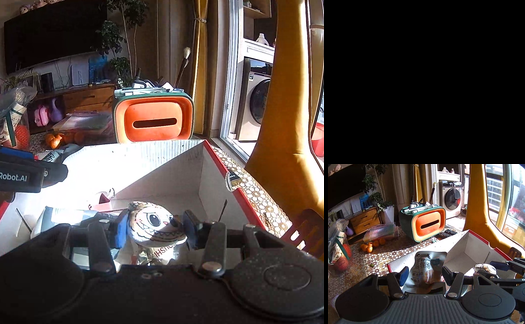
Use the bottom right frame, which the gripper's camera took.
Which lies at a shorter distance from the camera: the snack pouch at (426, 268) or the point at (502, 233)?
I'd say the snack pouch at (426, 268).

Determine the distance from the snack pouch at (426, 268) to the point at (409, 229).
Just about 27.1 cm.

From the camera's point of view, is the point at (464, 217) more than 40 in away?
yes

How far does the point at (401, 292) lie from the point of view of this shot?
I'd say 6.2 cm.

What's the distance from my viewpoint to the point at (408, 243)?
I'd estimate 43.6 cm.

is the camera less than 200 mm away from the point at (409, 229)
no

